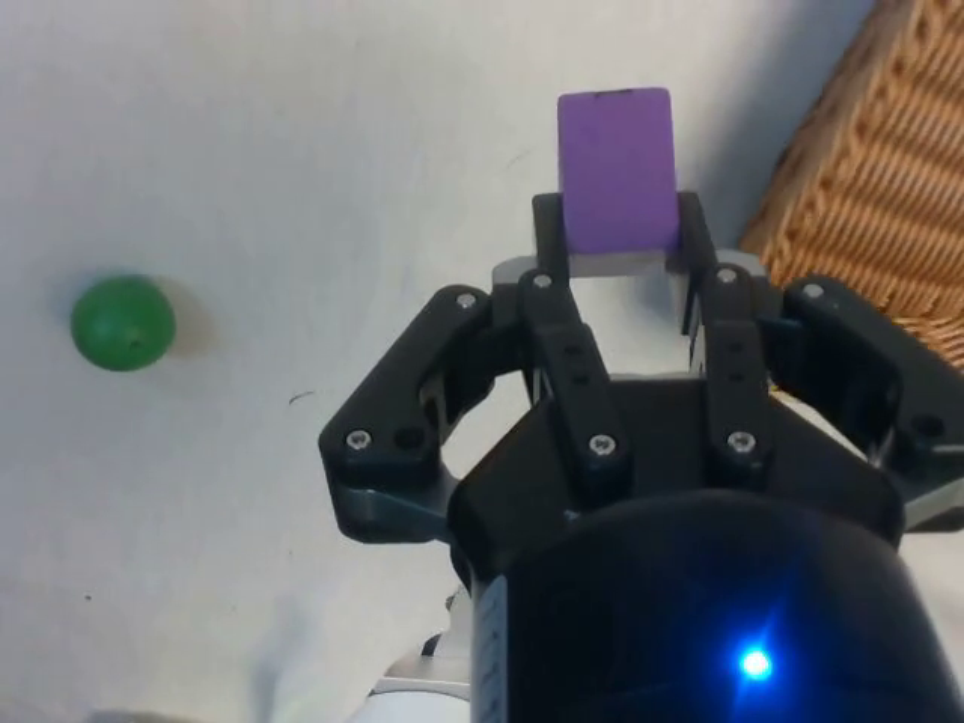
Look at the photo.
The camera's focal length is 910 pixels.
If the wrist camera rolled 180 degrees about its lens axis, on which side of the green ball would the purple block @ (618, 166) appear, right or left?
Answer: left
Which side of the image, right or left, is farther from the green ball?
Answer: right
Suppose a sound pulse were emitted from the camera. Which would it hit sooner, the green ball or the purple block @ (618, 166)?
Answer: the purple block
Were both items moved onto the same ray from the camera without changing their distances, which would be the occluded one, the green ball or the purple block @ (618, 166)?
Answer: the green ball
